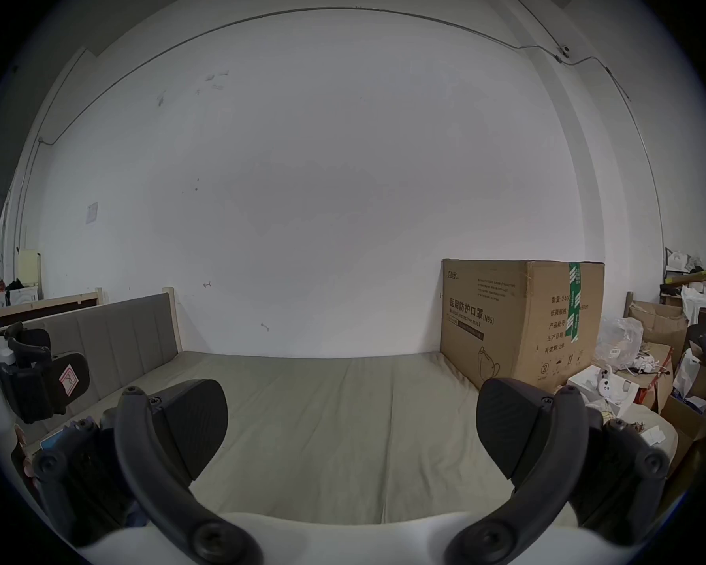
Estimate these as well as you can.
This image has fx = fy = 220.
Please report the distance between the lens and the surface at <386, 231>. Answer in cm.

I'd estimate 108 centimetres.

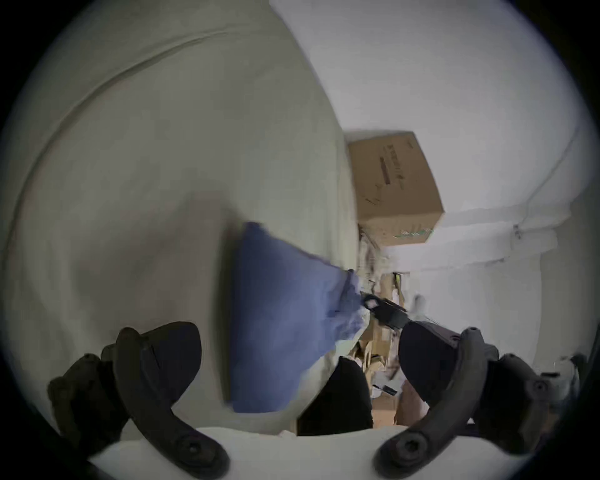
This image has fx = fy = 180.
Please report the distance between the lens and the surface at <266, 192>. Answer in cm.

I'd estimate 18 centimetres.

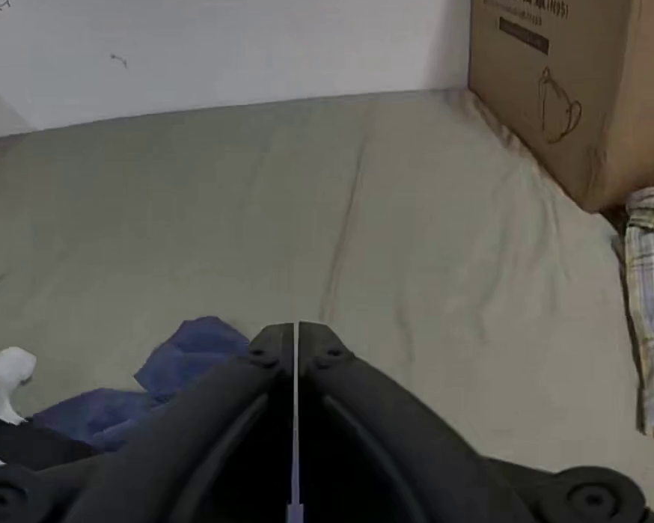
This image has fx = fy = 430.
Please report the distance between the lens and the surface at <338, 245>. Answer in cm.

I'd estimate 58 centimetres.

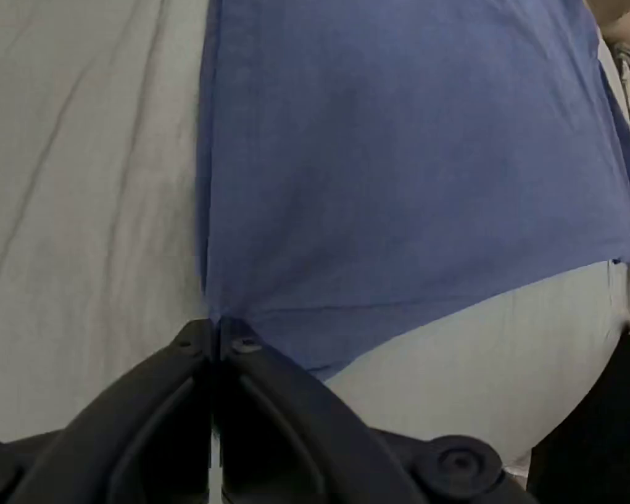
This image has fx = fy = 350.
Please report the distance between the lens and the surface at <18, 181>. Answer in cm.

I'd estimate 10 centimetres.

